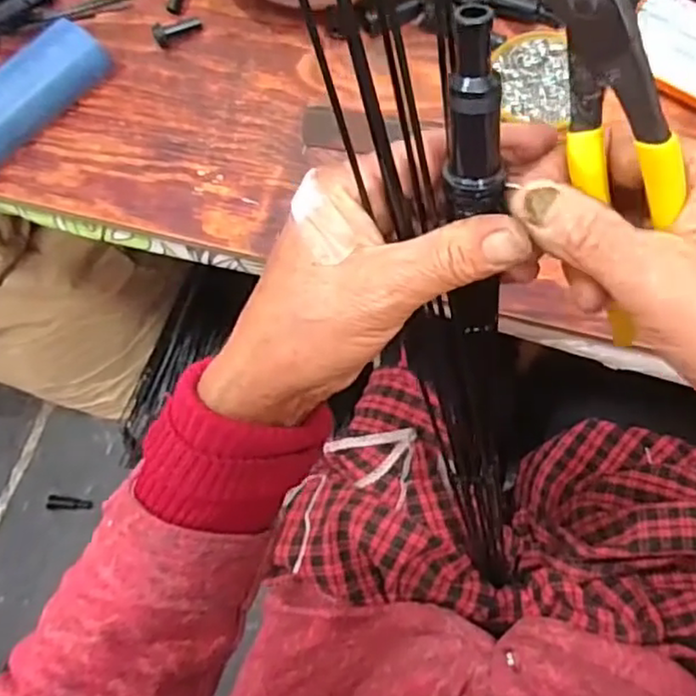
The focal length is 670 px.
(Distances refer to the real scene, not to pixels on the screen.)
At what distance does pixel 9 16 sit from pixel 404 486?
0.489 m

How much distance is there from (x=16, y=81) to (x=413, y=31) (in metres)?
0.305

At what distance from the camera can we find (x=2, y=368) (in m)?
1.148

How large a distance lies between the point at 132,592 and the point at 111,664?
0.103ft

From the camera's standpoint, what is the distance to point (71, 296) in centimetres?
102.8

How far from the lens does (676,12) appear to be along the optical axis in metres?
0.459

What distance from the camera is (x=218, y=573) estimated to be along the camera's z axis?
31.3 centimetres

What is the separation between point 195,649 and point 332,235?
0.195 meters

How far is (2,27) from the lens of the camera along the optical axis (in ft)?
1.850

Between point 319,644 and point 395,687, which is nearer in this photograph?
point 395,687

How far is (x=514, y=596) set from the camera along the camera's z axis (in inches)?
20.16

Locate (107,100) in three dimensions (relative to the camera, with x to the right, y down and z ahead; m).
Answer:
(-0.184, -0.198, 0.546)

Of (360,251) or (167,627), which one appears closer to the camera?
(360,251)

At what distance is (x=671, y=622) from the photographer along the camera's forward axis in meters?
0.500

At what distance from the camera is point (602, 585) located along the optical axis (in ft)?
1.646

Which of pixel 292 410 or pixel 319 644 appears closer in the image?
pixel 292 410

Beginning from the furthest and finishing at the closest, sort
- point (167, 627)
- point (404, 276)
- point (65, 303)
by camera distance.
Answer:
point (65, 303) > point (167, 627) > point (404, 276)

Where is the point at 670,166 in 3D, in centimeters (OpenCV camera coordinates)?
(10.5, -5.9, 20.0)

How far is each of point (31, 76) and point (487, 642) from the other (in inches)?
20.43

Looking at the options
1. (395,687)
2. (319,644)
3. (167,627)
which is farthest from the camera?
(319,644)

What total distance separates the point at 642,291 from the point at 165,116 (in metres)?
0.435

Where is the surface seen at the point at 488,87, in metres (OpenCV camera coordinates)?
(0.047, -0.086, 0.209)

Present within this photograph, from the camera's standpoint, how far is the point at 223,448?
27.8cm
